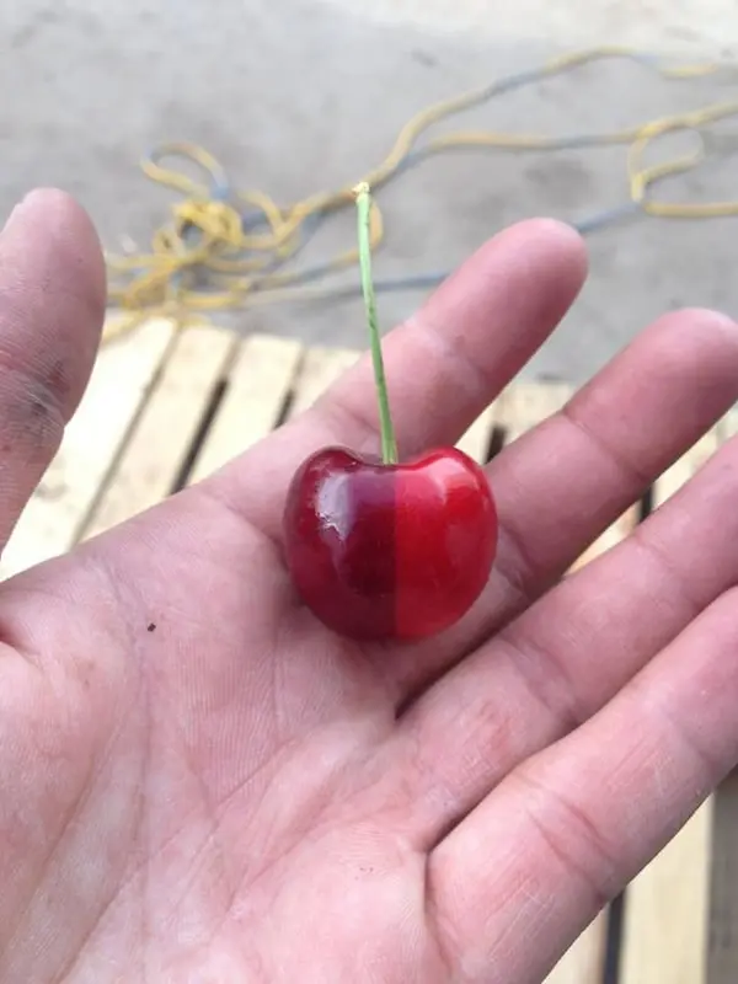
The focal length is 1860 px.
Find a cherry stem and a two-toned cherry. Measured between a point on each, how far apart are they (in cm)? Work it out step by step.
Cherry stem: at (373, 321), depth ≈ 24.8 cm
Two-toned cherry: at (388, 525), depth ≈ 24.4 cm
Gap in the image plane ≈ 2.7 cm
Depth gap = 24.8 − 24.4 = 0.4 cm
Distance = √(gap in the image plane² + depth gap²) = √(2.7² + 0.4²) = 2.7 cm
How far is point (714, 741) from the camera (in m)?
0.24
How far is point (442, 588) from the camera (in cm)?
24.6
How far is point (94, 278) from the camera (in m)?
0.24
